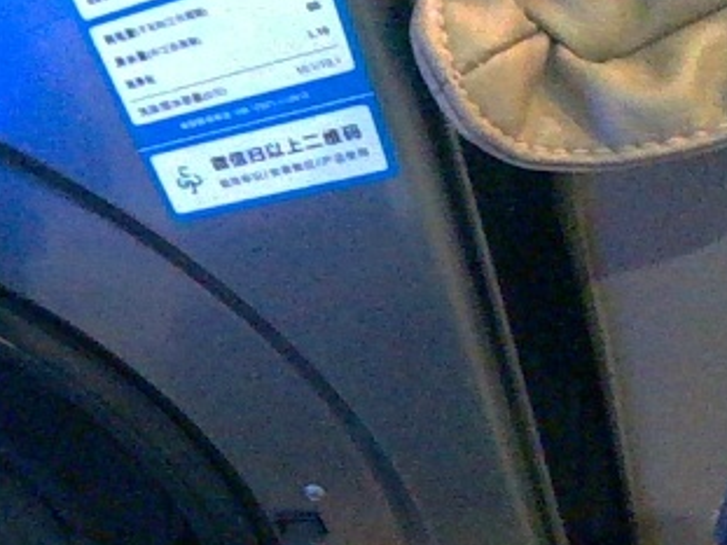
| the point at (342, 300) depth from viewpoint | 28 cm |
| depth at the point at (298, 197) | 26 cm |
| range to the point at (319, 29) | 23 cm |
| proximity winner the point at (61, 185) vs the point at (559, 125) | The point at (559, 125) |
